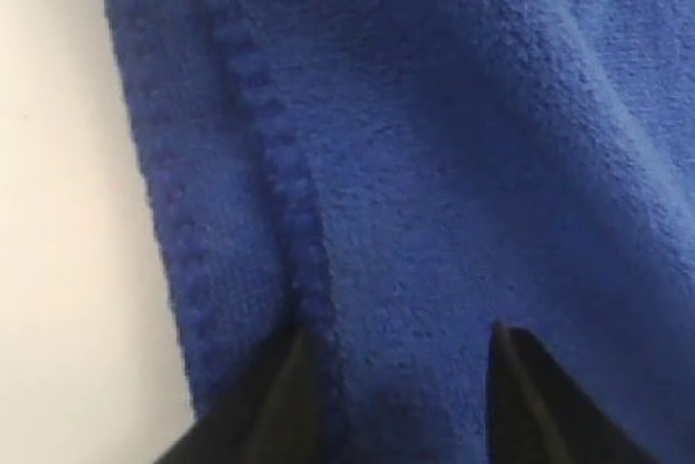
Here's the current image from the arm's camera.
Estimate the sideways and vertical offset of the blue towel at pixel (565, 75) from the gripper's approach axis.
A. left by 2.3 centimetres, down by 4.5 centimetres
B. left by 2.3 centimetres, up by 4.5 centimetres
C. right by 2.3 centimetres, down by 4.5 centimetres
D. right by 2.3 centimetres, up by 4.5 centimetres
D.
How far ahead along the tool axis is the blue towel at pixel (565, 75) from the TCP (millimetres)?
8 millimetres
